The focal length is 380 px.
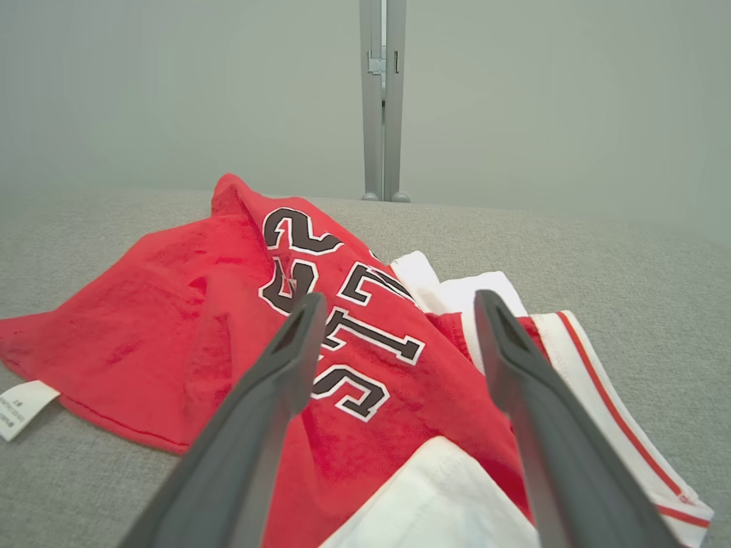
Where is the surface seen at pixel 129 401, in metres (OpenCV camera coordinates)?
(-0.129, 0.070, 0.209)

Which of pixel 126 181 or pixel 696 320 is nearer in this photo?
pixel 696 320

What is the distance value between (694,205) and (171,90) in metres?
1.070

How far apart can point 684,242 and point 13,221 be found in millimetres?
725

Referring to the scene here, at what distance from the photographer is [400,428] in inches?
7.26

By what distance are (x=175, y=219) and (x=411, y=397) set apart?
32.9cm

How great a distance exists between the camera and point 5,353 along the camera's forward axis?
0.755 ft

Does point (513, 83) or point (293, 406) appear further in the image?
point (513, 83)

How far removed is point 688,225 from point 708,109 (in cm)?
23.8

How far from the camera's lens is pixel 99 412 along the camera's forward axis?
20.3 centimetres

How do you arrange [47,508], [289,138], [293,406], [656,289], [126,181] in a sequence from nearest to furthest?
[293,406], [47,508], [656,289], [289,138], [126,181]

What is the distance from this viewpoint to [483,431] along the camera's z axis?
0.548 feet

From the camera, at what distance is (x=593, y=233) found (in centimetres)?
39.0

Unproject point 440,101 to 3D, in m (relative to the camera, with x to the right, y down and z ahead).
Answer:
(0.139, -0.319, 0.685)

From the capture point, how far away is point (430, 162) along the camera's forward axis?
75.1 centimetres

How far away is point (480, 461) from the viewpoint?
0.539ft

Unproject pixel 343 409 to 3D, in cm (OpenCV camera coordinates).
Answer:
(-1.1, 6.9, 19.3)

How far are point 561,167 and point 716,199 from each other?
13.13 inches

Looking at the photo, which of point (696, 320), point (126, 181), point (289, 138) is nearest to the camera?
point (696, 320)

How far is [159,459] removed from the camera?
191mm

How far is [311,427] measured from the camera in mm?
187

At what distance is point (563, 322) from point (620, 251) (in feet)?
0.725

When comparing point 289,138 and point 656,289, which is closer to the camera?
point 656,289
